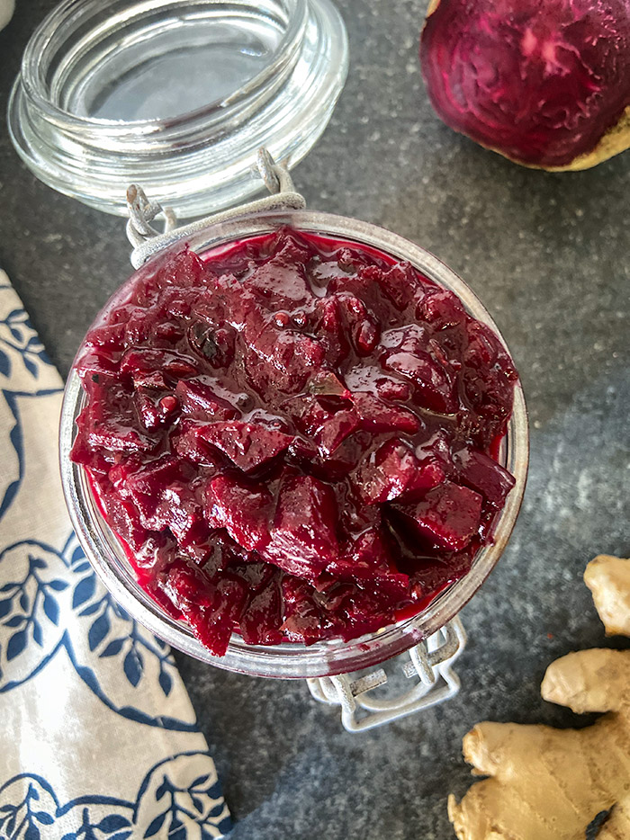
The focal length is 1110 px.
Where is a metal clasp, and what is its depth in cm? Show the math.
Position in the image: (174, 233)
Edges: (127, 235), (292, 184)
Size in the image = sqrt((292 - 127)^2 + (235 - 184)^2) = 173 px
Real size ≈ 3.9 cm
Depth = focal length * real size / size in the image = 1110 * 3.9 / 173 = 25.0 cm
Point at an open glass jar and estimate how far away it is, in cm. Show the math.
Position in the image: (323, 650)
Edges: (291, 675), (294, 193)
Size in the image = sqrt((294 - 291)^2 + (675 - 193)^2) = 482 px
Real size ≈ 10.4 cm
Depth = focal length * real size / size in the image = 1110 * 10.4 / 482 = 24.0 cm
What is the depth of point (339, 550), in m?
0.201
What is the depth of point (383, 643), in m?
0.231
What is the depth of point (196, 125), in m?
0.263
